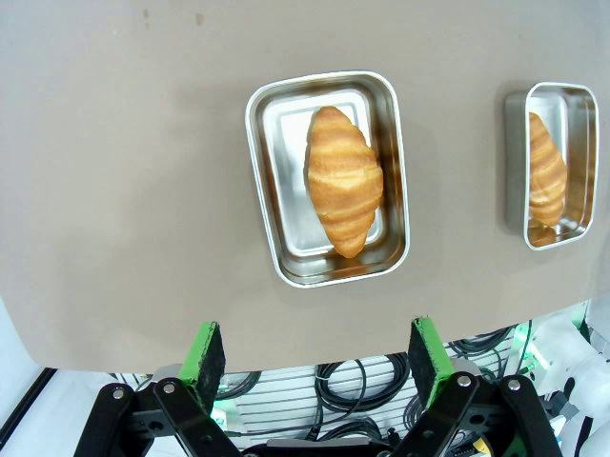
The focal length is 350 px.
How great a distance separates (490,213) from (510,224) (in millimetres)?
31

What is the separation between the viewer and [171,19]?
27.5cm

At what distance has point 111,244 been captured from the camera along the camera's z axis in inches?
13.65

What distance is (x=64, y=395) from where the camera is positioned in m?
1.141

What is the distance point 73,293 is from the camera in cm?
36.4

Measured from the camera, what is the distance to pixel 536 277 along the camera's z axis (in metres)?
0.407

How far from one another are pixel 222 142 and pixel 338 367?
449 millimetres

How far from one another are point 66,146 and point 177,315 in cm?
23.4

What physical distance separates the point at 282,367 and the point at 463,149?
0.337m

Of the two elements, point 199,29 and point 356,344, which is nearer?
point 199,29

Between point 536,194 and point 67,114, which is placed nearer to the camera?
point 67,114

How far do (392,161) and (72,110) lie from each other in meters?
0.332

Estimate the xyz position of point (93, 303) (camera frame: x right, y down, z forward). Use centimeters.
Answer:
(-26.3, 8.7, 37.0)

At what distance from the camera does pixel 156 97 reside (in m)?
0.300

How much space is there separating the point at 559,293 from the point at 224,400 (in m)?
0.613

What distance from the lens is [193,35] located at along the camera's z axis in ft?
0.929

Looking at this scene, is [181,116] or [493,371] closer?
[181,116]

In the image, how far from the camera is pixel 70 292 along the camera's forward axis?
363 millimetres

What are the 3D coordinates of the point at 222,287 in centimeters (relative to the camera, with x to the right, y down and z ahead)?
(-9.1, 5.9, 37.3)

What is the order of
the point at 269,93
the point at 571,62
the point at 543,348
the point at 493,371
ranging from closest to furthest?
the point at 269,93 < the point at 571,62 < the point at 543,348 < the point at 493,371

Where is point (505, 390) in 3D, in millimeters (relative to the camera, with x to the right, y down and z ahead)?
(61, 48, 85)

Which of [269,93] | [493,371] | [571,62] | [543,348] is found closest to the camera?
[269,93]

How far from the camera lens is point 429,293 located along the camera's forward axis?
397mm
